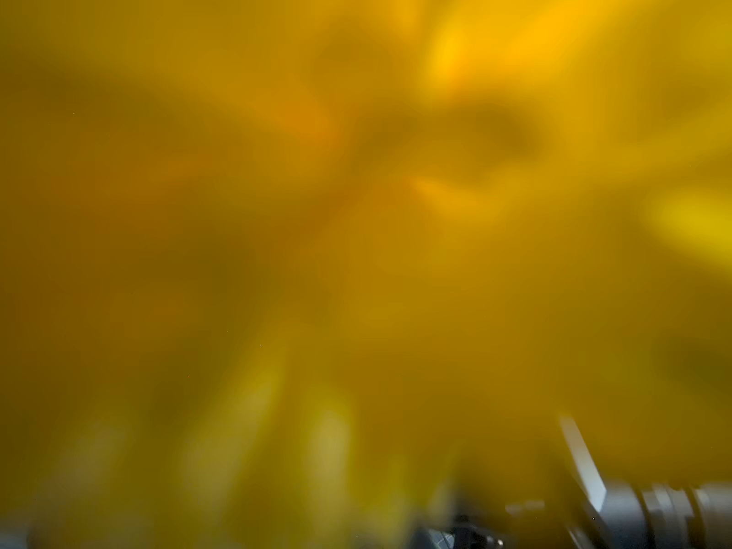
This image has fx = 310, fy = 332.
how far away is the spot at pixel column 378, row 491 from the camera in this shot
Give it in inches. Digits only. 2.9
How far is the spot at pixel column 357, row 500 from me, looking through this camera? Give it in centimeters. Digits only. 6.1
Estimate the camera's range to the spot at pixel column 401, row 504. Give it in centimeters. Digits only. 6.7
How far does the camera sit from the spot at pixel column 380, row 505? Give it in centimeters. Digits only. 7.5
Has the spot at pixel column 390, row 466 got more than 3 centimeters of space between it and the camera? Yes.
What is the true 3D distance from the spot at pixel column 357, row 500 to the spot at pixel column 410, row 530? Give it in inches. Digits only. 0.5
